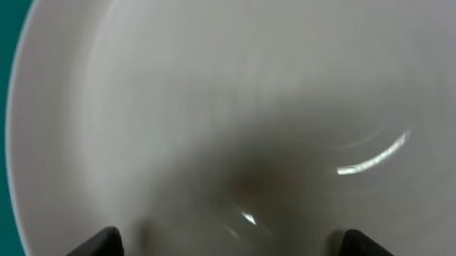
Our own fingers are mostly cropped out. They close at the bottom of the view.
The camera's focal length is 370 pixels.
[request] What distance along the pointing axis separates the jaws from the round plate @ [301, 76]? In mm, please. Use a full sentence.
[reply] The approach-axis offset between the TCP and the round plate @ [301, 76] is 36 millimetres.
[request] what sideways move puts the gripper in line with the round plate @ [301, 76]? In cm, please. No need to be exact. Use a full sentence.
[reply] With respect to the gripper tips, the lateral displacement of the round plate @ [301, 76] is 2 centimetres right.
